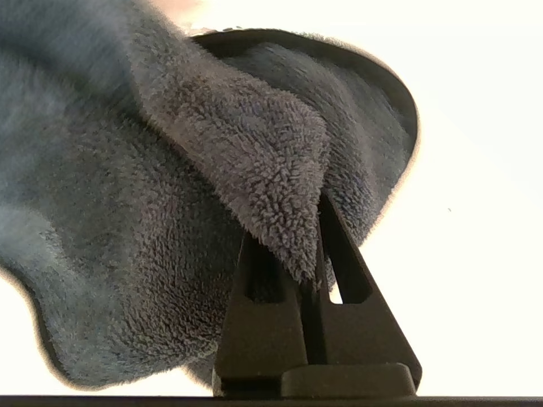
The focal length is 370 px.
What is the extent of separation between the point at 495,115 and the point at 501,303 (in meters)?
0.097

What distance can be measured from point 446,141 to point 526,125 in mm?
36

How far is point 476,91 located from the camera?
16.9 cm

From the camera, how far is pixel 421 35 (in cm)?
16.4

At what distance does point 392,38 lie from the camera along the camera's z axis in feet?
0.537

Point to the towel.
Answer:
(121, 226)

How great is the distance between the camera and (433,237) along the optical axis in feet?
0.611

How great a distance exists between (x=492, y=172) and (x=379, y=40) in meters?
0.083

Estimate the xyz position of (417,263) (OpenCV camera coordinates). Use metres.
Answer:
(0.074, 0.031, 0.189)

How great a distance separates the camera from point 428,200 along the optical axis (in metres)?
0.182

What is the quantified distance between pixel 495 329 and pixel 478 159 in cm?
9.2

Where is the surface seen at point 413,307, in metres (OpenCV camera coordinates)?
(0.075, 0.055, 0.194)

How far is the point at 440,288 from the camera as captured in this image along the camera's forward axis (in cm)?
19.2

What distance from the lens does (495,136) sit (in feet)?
0.571

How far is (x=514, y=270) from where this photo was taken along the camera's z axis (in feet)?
0.624
